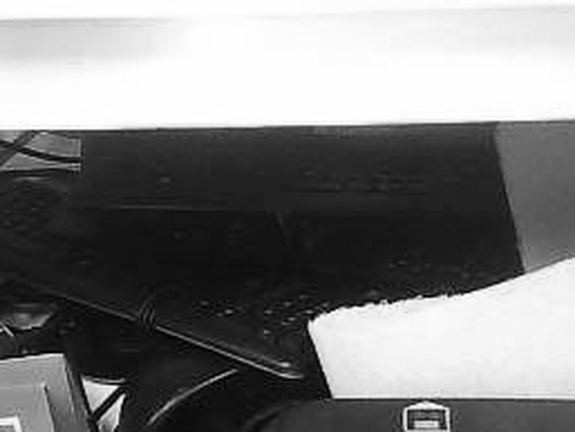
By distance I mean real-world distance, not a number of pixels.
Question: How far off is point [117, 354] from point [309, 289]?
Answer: 15.3 centimetres or so.

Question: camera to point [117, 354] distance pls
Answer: Looks like 74.4 centimetres.

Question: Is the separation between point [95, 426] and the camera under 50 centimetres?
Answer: nope

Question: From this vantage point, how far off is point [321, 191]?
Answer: Depth: 78.6 centimetres.

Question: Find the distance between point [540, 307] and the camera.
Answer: That's 51.9 centimetres.

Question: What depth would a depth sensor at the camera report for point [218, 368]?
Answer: About 67.8 centimetres.

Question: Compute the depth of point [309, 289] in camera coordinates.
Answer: It's roughly 71.7 centimetres from the lens.

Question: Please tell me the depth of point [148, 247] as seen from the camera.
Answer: 77.5 centimetres.

